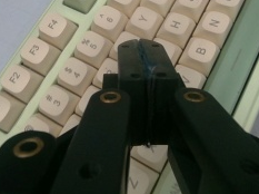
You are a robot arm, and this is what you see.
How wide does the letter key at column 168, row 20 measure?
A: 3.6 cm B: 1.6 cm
B: 1.6 cm
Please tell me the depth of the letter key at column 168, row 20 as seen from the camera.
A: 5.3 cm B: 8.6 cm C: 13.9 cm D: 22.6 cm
C: 13.9 cm
